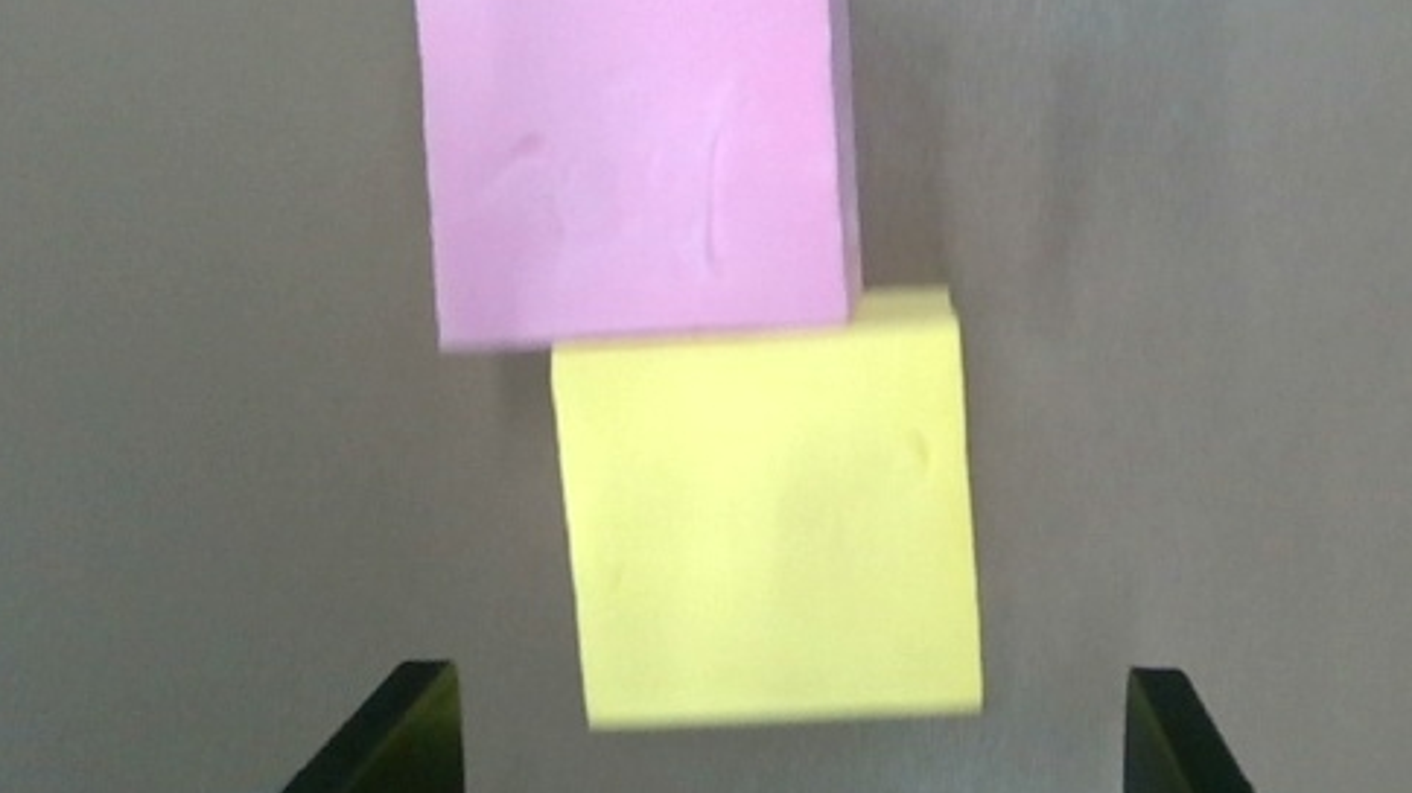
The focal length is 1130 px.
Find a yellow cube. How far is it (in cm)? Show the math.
Location: (771, 514)
Endpoints: (567, 525), (968, 498)
Apparent size = sqrt((968 - 567)^2 + (525 - 498)^2) = 402 px
True size: about 6.2 cm
Distance from the camera = focal length * true size / apparent size = 1130 * 6.2 / 402 = 17.4 cm
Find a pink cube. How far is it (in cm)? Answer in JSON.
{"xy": [643, 135], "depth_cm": 16.8}
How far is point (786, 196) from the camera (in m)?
0.17
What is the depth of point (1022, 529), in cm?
23.1
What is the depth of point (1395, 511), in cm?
22.7
